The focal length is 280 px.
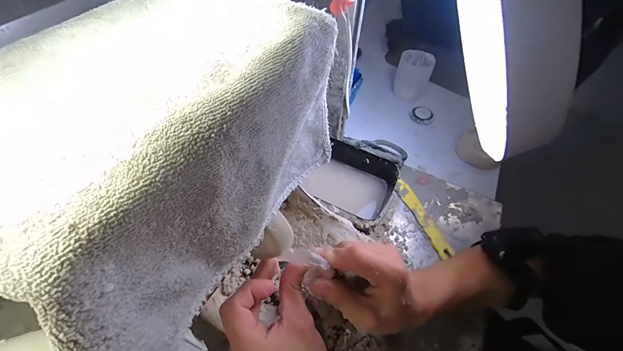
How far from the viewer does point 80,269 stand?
8.0 cm

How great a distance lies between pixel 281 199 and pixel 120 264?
108 millimetres

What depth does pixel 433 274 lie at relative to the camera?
30.0 centimetres

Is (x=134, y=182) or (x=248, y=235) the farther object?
(x=248, y=235)

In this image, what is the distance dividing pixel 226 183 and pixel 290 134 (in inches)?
1.97

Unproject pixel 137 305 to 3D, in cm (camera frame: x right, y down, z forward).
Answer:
(-6.4, 4.8, 10.2)

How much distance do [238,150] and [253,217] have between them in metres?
0.050

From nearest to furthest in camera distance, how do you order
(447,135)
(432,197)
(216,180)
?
1. (216,180)
2. (432,197)
3. (447,135)

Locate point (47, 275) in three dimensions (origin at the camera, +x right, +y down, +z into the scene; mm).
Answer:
(-72, 27, 75)

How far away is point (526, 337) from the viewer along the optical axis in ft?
1.617

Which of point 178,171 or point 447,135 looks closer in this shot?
point 178,171

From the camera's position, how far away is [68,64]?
0.441 ft

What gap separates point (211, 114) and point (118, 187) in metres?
0.040

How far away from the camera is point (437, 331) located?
34.7 centimetres

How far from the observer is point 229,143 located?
111mm

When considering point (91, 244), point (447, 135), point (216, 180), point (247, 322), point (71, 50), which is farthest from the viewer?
point (447, 135)

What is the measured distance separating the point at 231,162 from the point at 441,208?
43.1 centimetres

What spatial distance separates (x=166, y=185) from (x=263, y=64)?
6.7cm

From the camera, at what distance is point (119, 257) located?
3.57 inches

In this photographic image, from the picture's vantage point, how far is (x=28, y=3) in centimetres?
37.7

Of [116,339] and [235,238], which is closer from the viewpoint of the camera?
[116,339]

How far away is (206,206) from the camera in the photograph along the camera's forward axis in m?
0.116

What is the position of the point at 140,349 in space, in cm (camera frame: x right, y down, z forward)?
(-6.3, 6.4, 10.2)
